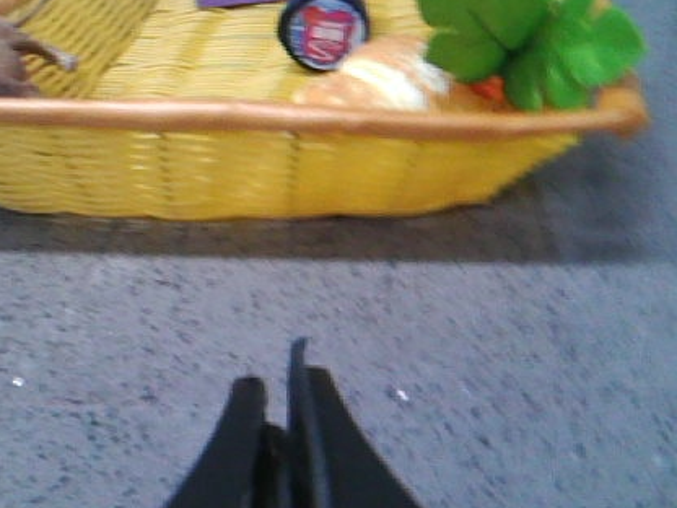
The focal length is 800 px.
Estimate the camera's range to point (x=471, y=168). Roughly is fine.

0.28 m

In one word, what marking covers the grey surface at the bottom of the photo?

Speckles

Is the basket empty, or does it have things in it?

It has several things in it.

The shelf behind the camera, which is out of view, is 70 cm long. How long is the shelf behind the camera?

70 cm

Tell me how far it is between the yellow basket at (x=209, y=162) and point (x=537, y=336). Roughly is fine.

0.12 m

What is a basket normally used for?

It is normally used for holding or carrying things.

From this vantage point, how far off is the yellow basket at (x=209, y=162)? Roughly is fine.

0.27 m

